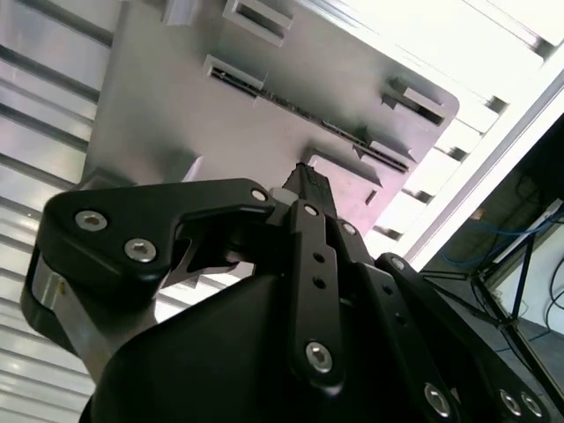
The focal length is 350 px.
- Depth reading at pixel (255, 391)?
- 6.1 cm
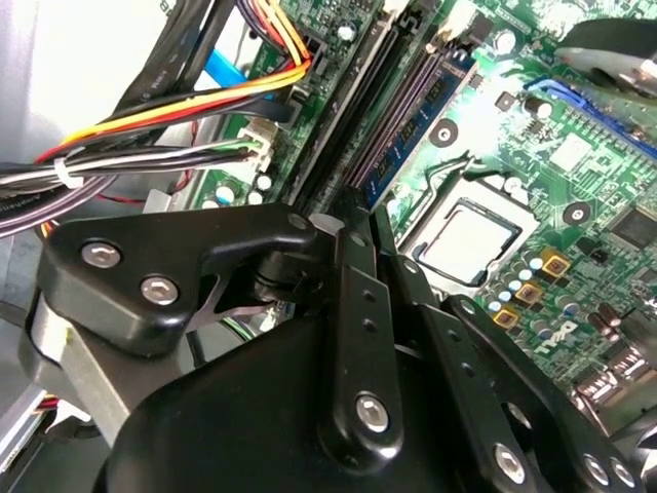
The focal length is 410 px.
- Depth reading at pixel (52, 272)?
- 7.0 cm
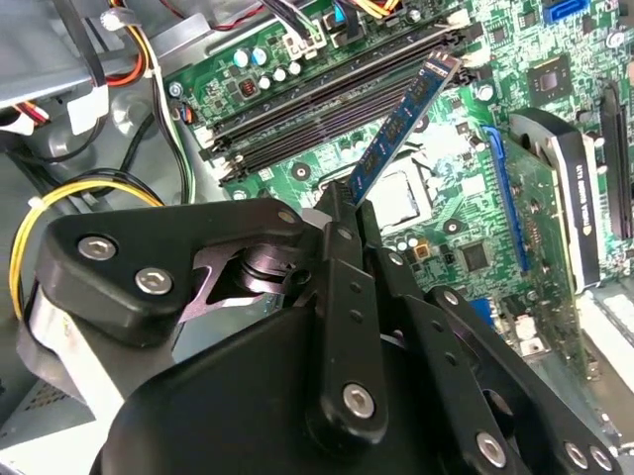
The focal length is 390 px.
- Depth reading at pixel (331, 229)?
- 12.4 cm
